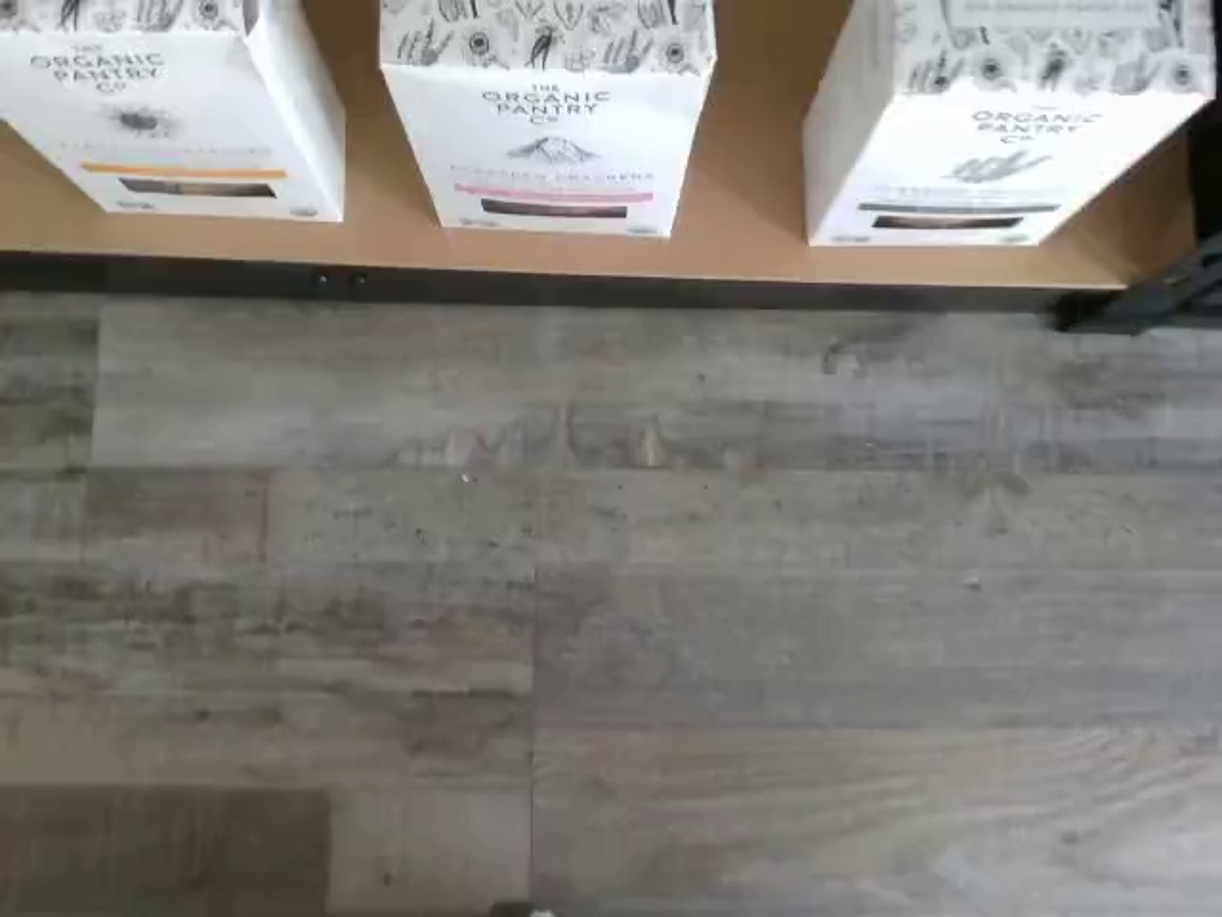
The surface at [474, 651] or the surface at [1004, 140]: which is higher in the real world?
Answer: The surface at [1004, 140].
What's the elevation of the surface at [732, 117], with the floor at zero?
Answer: Roughly 73 mm.
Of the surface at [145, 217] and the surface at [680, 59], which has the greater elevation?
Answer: The surface at [680, 59].
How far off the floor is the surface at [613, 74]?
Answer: Roughly 248 mm.
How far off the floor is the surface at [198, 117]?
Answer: Roughly 186 mm.
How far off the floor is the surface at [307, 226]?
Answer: Roughly 70 mm.
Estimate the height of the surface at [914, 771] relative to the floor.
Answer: Roughly 0 mm.
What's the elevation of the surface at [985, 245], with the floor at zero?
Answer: Roughly 76 mm.
